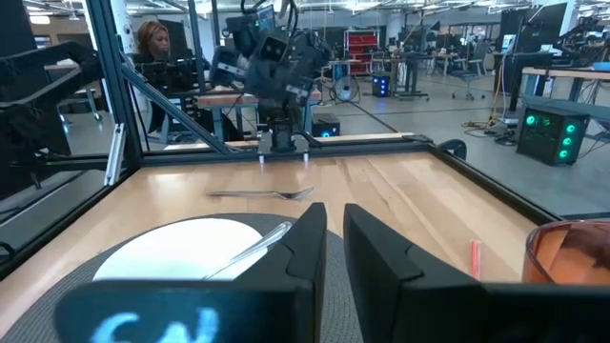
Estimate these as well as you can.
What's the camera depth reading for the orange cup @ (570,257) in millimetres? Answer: 177
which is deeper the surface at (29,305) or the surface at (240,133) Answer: surface at (240,133)
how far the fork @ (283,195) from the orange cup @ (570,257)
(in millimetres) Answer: 443
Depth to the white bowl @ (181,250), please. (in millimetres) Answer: 332
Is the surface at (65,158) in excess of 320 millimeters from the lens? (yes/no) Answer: yes
